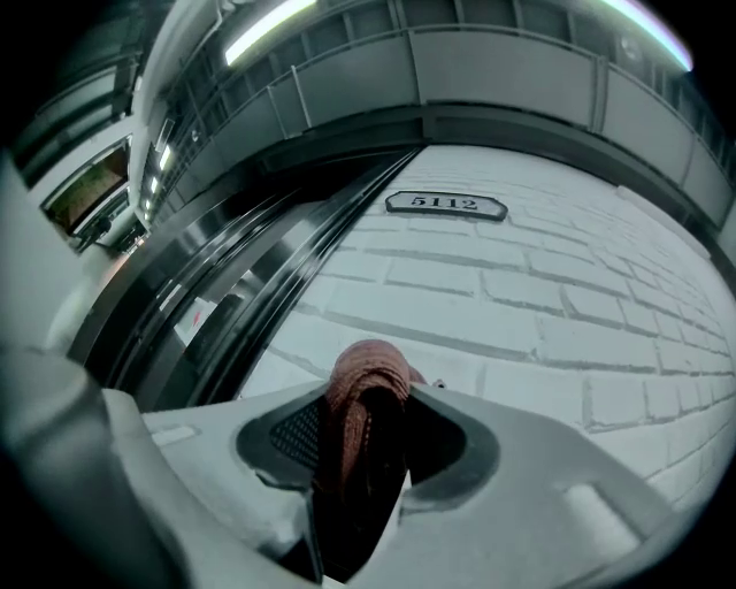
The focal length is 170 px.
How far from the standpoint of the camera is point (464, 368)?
143 millimetres

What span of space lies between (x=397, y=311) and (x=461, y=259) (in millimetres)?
129

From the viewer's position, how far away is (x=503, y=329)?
6.15 inches

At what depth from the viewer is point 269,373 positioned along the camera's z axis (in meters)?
0.17

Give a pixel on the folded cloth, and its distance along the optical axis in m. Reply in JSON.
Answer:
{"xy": [366, 396], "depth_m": 0.081}

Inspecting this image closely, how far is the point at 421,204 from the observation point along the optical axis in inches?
13.83

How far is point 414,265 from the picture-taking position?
9.54 inches

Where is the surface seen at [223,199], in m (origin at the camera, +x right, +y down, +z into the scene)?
(-1.749, -1.131, 1.577)

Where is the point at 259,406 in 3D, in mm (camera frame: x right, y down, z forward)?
(-47, 49, 60)

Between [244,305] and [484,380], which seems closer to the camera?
[484,380]

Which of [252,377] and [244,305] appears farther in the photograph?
[244,305]

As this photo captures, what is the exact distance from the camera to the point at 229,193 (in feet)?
5.35

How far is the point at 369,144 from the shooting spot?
56.89 inches

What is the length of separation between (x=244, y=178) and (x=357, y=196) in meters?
2.50

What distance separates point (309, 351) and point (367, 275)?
0.13 m

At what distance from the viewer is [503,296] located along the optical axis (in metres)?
0.18

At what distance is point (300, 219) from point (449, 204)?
35.47 inches

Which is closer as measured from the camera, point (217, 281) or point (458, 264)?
point (458, 264)
